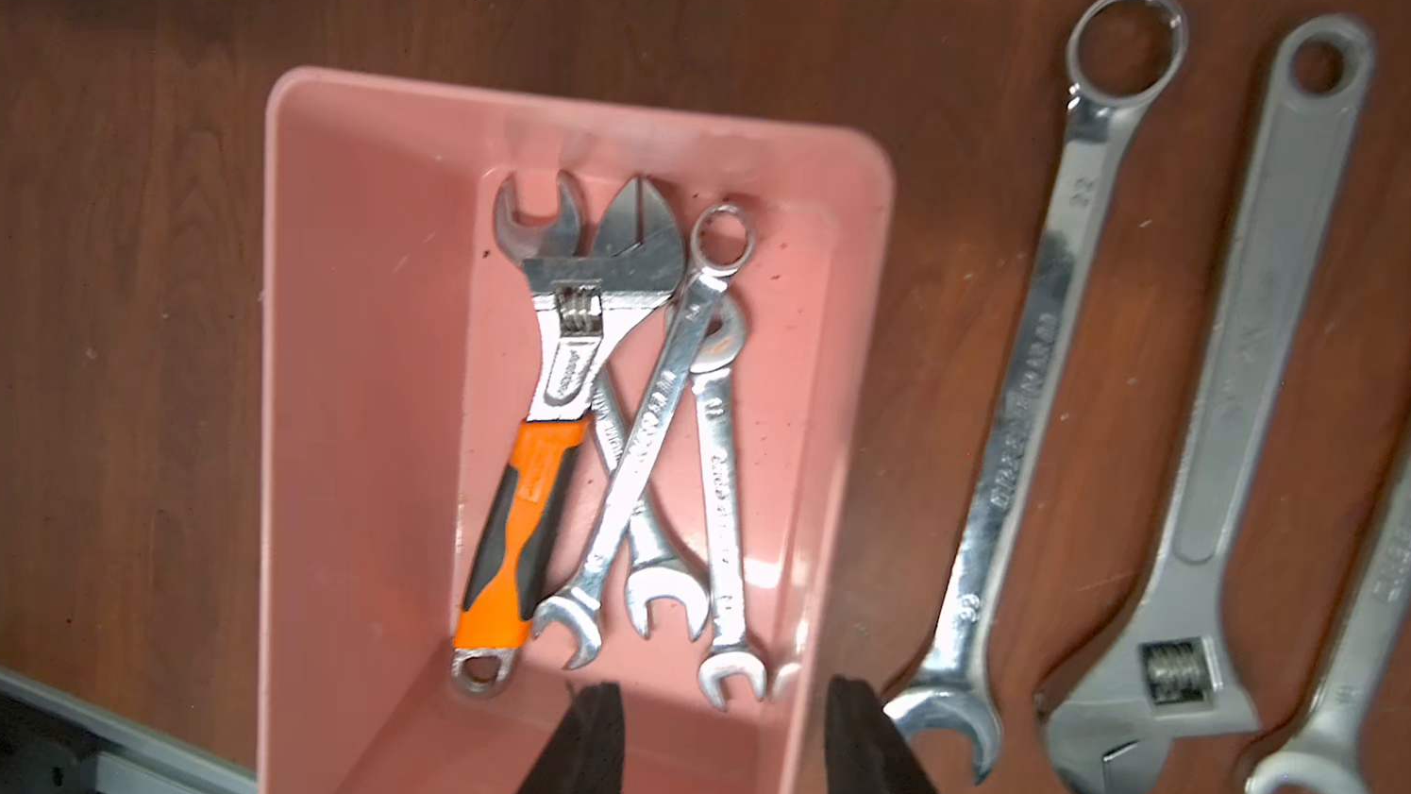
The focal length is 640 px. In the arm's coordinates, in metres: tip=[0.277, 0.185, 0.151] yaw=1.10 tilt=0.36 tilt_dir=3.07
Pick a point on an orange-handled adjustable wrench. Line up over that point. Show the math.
Orange-handled adjustable wrench: at (530, 492)
Where the gripper would land: (800, 467)
Gap right in the image ≈ -0.101 m
Gap up in the image ≈ -0.012 m
Image right, in the arm's axes = (cos(yaw), sin(yaw)) = (cos(1.10), sin(1.10)) = (0.454, 0.891)
Image up, in the arm's axes = (-sin(yaw), cos(yaw)) = (-0.891, 0.454)
Move = gap right × image right + gap up × image up = -0.101 × (0.454, 0.891) + (-0.012) × (-0.891, 0.454) = (-0.035, -0.095) m
New position = tip + move = (0.277, 0.185) + (-0.035, -0.095) = (0.242, 0.090) m
Length of the move = √((-0.035)² + (-0.095)²) = 0.101 m
Lined up before the move (within 0.02 m)? 0.101 ≥ 0.02, so no
